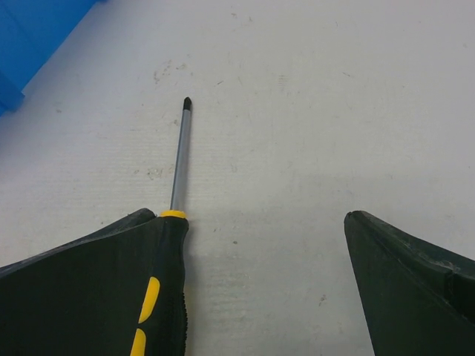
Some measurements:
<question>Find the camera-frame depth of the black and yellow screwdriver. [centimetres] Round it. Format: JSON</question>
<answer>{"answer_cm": 16}</answer>
